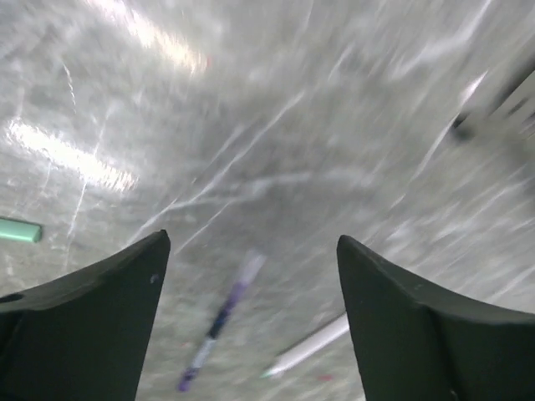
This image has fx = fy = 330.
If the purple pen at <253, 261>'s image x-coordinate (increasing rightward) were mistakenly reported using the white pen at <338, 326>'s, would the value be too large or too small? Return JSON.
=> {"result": "too large"}
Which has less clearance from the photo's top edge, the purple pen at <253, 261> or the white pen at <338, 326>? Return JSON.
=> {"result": "the purple pen"}
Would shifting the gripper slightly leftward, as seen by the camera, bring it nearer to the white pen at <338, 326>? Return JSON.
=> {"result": "no"}
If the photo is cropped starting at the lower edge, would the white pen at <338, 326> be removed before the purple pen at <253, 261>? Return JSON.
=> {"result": "yes"}
